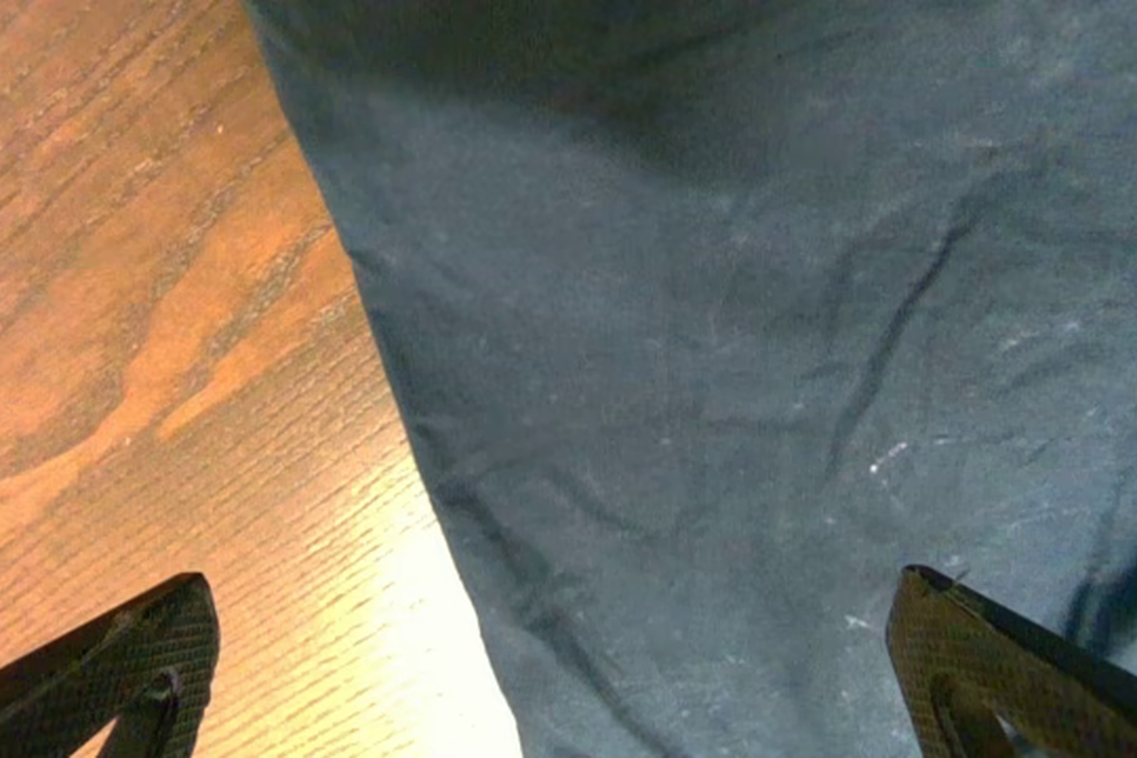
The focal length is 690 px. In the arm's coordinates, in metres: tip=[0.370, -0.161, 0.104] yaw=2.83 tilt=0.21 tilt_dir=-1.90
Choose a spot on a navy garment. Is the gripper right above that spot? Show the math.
Navy garment: at (790, 249)
Spot straight below the gripper: (547, 415)
Offset right in the picture ≈ 0.060 m
Offset up in the picture ≈ 0.050 m
Picture right, in the arm's axes = (cos(yaw), sin(yaw)) = (cos(2.83), sin(2.83)) = (-0.952, 0.307)
Picture up, in the arm's axes = (-sin(yaw), cos(yaw)) = (-0.307, -0.952)
Move = offset right × picture right + offset up × picture up = 0.060 × (-0.952, 0.307) + 0.050 × (-0.307, -0.952) = (-0.072, -0.029) m
Target = tip + move = (0.370, -0.161) + (-0.072, -0.029) = (0.298, -0.190) m
Length of the move = √((-0.072)² + (-0.029)²) = 0.078 m
Lined up (within 0.02 m)? 0.078 ≥ 0.02, so no
